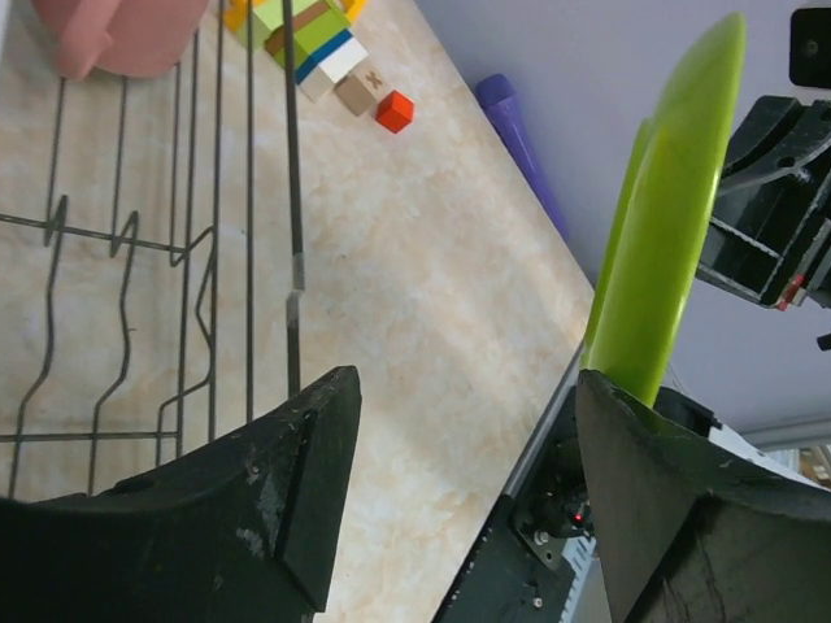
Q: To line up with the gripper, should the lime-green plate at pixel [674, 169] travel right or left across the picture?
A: left
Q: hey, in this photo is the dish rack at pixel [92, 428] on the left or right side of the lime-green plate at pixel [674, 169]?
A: left
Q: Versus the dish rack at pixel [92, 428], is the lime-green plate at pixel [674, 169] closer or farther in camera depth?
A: closer
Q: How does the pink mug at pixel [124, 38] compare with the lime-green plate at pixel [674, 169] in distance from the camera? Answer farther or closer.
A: farther
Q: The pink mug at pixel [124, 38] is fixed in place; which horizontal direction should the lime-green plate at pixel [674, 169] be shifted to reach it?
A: left
